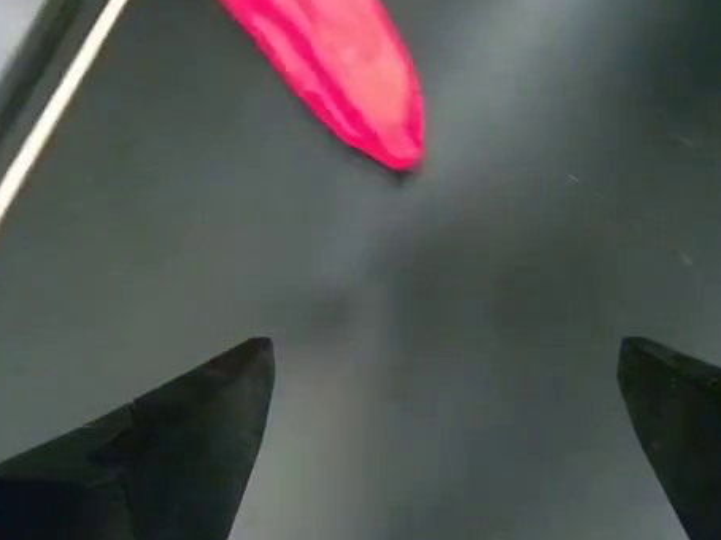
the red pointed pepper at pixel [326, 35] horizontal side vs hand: Left.
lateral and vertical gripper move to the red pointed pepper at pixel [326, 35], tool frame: Left by 0.04 m, then up by 0.07 m.
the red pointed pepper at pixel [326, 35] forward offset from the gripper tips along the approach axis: 0.09 m.
